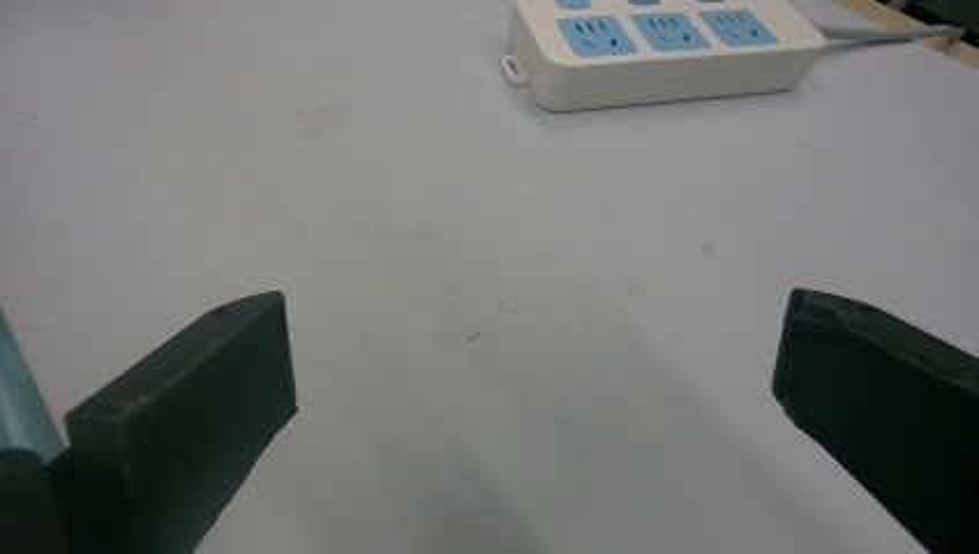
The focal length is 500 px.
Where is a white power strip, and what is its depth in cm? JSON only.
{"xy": [603, 51], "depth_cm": 24.5}
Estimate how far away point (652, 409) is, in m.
0.176
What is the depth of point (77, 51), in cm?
25.1
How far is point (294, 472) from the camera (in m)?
0.153
